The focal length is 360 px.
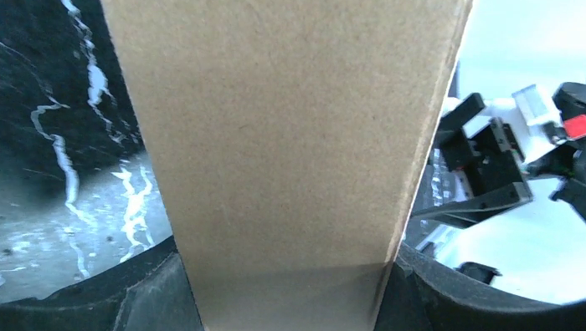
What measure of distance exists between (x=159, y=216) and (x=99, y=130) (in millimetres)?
86

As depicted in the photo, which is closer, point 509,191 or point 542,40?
point 509,191

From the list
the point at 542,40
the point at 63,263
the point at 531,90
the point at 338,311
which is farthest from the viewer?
the point at 542,40

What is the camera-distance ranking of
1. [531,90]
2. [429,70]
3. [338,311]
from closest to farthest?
[429,70]
[338,311]
[531,90]

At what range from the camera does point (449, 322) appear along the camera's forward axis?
6.5 cm

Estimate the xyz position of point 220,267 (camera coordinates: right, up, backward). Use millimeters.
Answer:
(-20, -28, -99)

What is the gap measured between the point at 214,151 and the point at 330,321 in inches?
2.73

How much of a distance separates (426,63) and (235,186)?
0.151ft

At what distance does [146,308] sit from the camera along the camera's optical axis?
78 millimetres

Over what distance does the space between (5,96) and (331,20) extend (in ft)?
0.821

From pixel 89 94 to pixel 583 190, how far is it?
50.2cm

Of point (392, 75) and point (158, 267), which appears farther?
point (158, 267)

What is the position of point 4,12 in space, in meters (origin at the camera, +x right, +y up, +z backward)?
(-0.176, 0.093, -0.222)

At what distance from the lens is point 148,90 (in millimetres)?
68

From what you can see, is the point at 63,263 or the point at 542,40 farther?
the point at 542,40

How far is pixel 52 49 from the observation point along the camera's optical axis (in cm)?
24.1

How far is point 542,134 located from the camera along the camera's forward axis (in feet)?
1.217

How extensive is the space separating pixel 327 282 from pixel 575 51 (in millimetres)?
792

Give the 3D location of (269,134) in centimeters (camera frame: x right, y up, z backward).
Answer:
(-0.5, 0.6, -7.2)

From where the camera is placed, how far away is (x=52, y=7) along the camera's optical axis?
0.239m

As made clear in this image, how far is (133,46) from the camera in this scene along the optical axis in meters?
0.063

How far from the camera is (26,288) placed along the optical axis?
0.241 m

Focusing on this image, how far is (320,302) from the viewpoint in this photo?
0.106m
